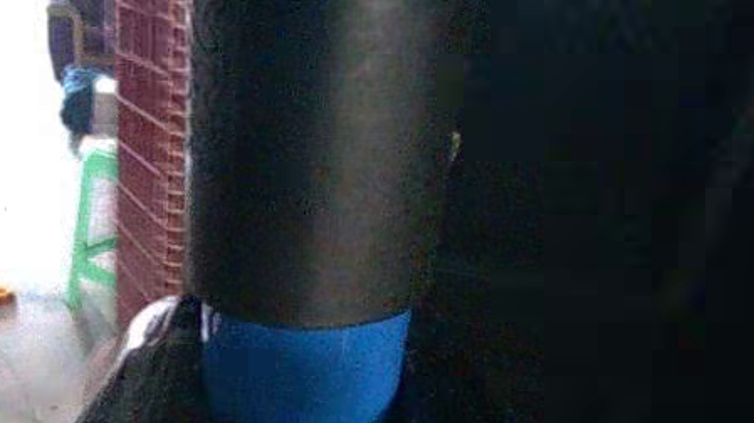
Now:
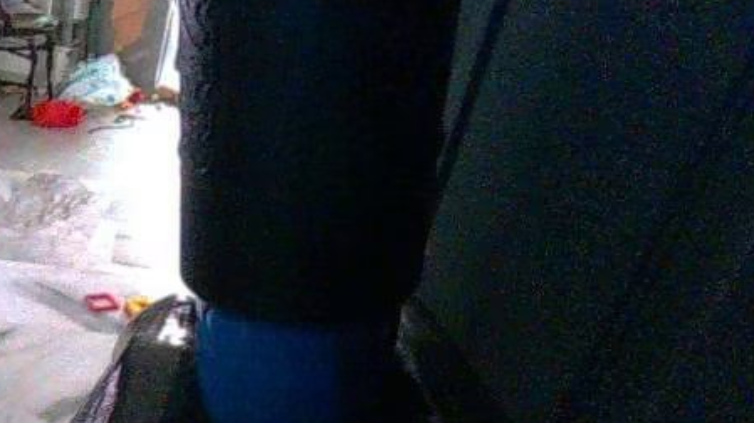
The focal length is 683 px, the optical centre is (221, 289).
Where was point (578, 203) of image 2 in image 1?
hidden
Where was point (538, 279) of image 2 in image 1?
hidden
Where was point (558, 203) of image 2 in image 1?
hidden
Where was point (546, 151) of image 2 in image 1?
hidden
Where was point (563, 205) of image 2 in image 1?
hidden
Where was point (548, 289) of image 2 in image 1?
hidden
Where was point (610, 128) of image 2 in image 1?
hidden
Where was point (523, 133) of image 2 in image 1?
hidden
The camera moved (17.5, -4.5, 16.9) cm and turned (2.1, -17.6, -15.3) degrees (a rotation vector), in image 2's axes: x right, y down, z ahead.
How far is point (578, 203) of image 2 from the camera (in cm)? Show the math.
Same point in image 1: hidden, so can't triangulate
Depth ≈ 38.1 cm
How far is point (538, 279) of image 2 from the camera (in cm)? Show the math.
Same point in image 1: hidden, so can't triangulate
Depth ≈ 40.6 cm
